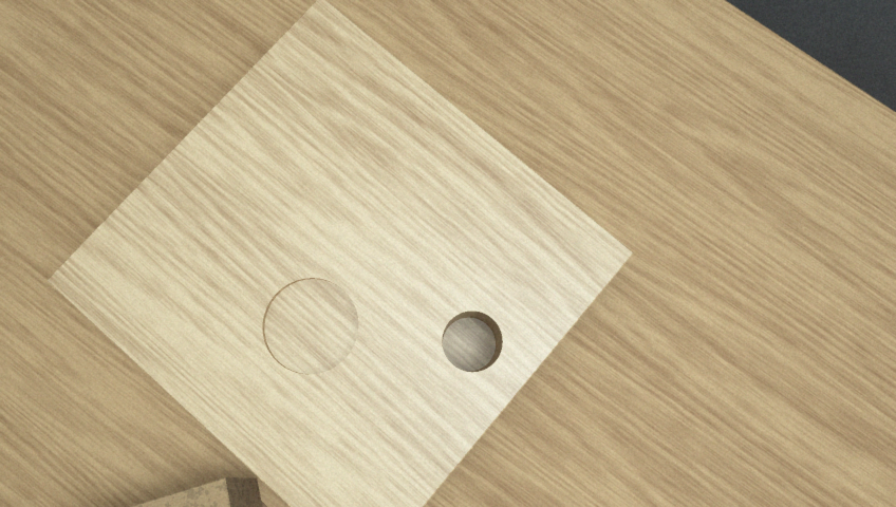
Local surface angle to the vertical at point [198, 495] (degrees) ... 80°
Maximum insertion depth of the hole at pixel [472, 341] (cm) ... 4.4 centimeters
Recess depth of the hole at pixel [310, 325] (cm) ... 0.4 centimeters
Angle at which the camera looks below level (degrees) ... 81°
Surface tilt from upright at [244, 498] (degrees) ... 0°
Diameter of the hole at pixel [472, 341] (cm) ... 2.7 centimeters
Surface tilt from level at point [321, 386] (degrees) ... 0°
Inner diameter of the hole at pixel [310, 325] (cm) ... 4.2 centimeters
